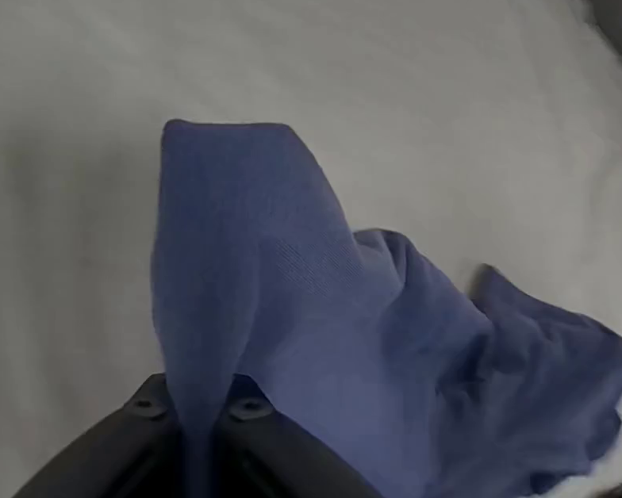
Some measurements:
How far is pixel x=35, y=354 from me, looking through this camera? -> 162mm
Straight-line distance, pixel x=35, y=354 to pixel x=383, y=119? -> 283mm
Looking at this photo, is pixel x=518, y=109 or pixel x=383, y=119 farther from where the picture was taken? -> Pixel x=518, y=109
